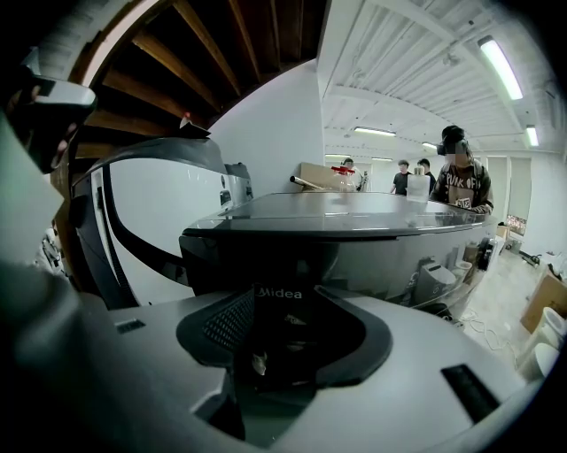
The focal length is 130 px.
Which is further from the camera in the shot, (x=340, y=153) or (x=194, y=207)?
(x=340, y=153)

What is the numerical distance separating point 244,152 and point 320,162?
863 mm

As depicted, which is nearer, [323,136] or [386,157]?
[323,136]

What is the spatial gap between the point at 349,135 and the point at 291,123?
9.303 ft

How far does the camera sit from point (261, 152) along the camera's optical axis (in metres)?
1.353

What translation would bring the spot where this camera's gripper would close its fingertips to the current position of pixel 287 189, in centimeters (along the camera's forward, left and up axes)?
(138.5, -3.4, 43.6)

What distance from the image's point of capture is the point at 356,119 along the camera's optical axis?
2.624 meters

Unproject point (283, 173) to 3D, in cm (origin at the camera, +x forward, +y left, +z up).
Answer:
(143.9, 1.3, 55.4)

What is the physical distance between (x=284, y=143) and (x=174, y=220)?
139.9 centimetres

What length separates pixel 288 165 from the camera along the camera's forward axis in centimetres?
141.6

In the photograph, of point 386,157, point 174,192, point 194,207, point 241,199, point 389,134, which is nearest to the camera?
point 174,192

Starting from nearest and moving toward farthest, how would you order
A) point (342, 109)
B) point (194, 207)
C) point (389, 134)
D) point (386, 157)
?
point (194, 207) < point (342, 109) < point (389, 134) < point (386, 157)

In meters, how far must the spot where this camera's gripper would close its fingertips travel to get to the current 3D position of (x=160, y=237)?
0.344

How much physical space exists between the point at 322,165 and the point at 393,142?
436.1 centimetres

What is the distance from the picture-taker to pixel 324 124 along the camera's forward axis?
123.23 inches

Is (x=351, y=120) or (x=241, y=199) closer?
(x=241, y=199)

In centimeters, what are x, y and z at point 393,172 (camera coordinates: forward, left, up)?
(518.6, -526.8, 249.0)

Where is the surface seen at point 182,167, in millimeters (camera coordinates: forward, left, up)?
(276, 259, 142)

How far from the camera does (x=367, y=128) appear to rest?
258.8cm

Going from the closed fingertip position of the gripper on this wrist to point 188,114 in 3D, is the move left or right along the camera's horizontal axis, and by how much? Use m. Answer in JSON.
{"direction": "left", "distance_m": 0.468}

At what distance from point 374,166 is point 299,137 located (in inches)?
240.76

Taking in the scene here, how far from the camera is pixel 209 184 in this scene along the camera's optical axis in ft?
1.215

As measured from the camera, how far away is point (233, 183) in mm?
928

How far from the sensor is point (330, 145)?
4.741 metres

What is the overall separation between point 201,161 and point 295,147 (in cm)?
127.5

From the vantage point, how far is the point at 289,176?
4.762ft
